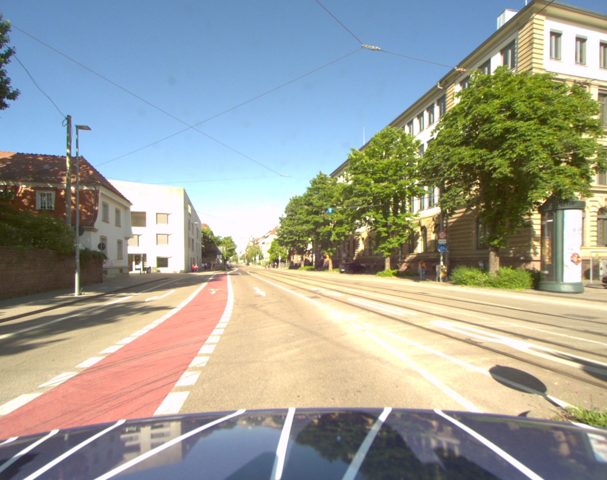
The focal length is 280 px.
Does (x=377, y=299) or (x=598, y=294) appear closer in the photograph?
(x=377, y=299)

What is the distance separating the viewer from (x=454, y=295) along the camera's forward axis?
45.0 ft

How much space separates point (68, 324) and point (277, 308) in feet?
21.6

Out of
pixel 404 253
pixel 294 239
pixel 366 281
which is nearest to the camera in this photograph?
pixel 366 281

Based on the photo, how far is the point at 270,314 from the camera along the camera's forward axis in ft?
29.9

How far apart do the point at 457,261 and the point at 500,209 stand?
1104 centimetres

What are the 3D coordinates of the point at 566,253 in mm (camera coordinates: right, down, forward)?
(12494, 731, 14050)

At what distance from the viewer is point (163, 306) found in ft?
37.4

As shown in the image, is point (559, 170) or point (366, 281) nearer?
point (559, 170)

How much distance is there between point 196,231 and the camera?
2358 inches

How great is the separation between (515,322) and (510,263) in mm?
17461

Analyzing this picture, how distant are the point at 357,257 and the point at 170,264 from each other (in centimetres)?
3059

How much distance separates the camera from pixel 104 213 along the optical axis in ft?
82.6

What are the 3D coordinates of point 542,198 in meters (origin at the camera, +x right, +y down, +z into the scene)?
(13.81, -2.29, 17.31)

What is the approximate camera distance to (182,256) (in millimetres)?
44785

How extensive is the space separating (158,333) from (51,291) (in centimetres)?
1353

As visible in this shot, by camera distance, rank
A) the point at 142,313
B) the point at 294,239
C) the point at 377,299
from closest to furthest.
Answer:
the point at 142,313 → the point at 377,299 → the point at 294,239

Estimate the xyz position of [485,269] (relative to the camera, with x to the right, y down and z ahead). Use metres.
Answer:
(12.06, 2.06, 19.26)

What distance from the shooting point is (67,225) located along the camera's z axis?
19335mm

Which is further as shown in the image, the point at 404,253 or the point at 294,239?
the point at 294,239

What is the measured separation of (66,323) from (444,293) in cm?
1601

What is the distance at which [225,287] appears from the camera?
19.4 meters

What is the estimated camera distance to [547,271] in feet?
47.6
